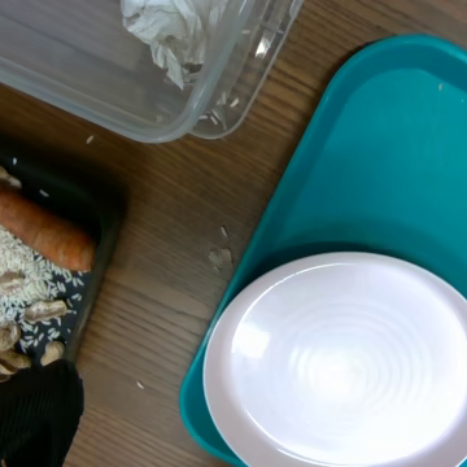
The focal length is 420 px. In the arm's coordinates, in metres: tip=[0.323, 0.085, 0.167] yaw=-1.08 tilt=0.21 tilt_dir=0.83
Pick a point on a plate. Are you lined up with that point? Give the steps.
Plate: at (350, 357)
Going straight down, the gripper lands at: (302, 217)
Error right in the picture ≈ 0.035 m
Error up in the picture ≈ -0.096 m
Picture right, in the arm's axes = (cos(yaw), sin(yaw)) = (cos(-1.08), sin(-1.08)) = (0.471, -0.882)
Picture up, in the arm's axes = (-sin(yaw), cos(yaw)) = (0.882, 0.471)
Move = error right * picture right + error up * picture up = 0.035 * (0.471, -0.882) + (-0.096) * (0.882, 0.471) = (-0.068, -0.076) m
Target = tip + move = (0.323, 0.085) + (-0.068, -0.076) = (0.255, 0.009) m
Distance to move = sqrt((-0.068)^2 + (-0.076)^2) = 0.102 m
Lined up (within 0.02 m)? 0.102 >= 0.02, so no
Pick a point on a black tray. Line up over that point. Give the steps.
Black tray: at (84, 200)
Going straight down, the gripper lands at: (302, 217)
Error right in the picture ≈ -0.134 m
Error up in the picture ≈ 0.009 m
Picture right, in the arm's axes = (cos(yaw), sin(yaw)) = (cos(-1.08), sin(-1.08)) = (0.471, -0.882)
Picture up, in the arm's axes = (-sin(yaw), cos(yaw)) = (0.882, 0.471)
Move = error right * picture right + error up * picture up = -0.134 * (0.471, -0.882) + 0.009 * (0.882, 0.471) = (-0.055, 0.122) m
Target = tip + move = (0.323, 0.085) + (-0.055, 0.122) = (0.268, 0.207) m
Distance to move = sqrt((-0.055)^2 + 0.122^2) = 0.134 m
Already lined up (within 0.02 m)? 0.134 >= 0.02, so no
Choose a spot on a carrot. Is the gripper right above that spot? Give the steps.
Carrot: at (51, 234)
Going straight down, the gripper lands at: (302, 217)
Error right in the picture ≈ -0.146 m
Error up in the picture ≈ -0.007 m
Picture right, in the arm's axes = (cos(yaw), sin(yaw)) = (cos(-1.08), sin(-1.08)) = (0.471, -0.882)
Picture up, in the arm's axes = (-sin(yaw), cos(yaw)) = (0.882, 0.471)
Move = error right * picture right + error up * picture up = -0.146 * (0.471, -0.882) + (-0.007) * (0.882, 0.471) = (-0.075, 0.125) m
Target = tip + move = (0.323, 0.085) + (-0.075, 0.125) = (0.248, 0.210) m
Distance to move = sqrt((-0.075)^2 + 0.125^2) = 0.146 m
Lined up (within 0.02 m)? 0.146 >= 0.02, so no
